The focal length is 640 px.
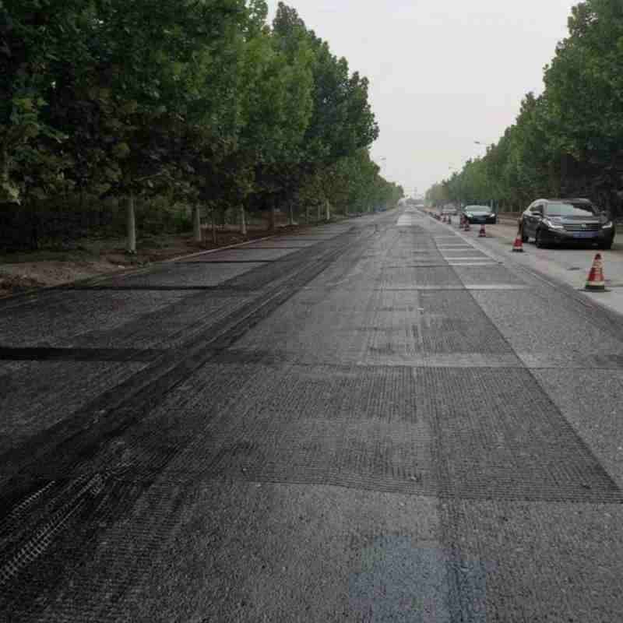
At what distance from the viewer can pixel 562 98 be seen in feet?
105

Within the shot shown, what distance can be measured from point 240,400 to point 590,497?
2.58m

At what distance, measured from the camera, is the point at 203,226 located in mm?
39531

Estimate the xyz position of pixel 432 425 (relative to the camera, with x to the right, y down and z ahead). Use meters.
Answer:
(0.81, 0.76, 4.26)

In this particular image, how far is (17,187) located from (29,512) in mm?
8607

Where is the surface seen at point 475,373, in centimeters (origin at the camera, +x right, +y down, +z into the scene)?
(144, 54, 559)

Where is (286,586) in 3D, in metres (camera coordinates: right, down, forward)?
(-0.10, 1.07, 2.49)

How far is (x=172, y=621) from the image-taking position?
2.29m

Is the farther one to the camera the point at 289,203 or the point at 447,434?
the point at 289,203

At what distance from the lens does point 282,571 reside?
8.51 feet

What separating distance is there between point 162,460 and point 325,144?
132 ft

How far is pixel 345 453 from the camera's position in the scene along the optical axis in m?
3.81

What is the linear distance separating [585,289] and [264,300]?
5.50 metres

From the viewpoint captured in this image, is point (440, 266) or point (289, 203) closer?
point (440, 266)

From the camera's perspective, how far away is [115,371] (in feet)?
19.1

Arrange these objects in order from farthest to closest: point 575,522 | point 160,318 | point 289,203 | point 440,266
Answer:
point 289,203, point 440,266, point 160,318, point 575,522

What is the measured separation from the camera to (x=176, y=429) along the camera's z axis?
426 centimetres

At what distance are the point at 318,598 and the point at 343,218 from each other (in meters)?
78.0

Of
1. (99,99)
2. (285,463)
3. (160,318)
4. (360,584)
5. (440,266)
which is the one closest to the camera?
(360,584)

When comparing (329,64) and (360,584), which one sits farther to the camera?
(329,64)

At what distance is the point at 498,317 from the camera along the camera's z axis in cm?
839

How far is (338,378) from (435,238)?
23679 millimetres

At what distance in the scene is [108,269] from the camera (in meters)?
15.9
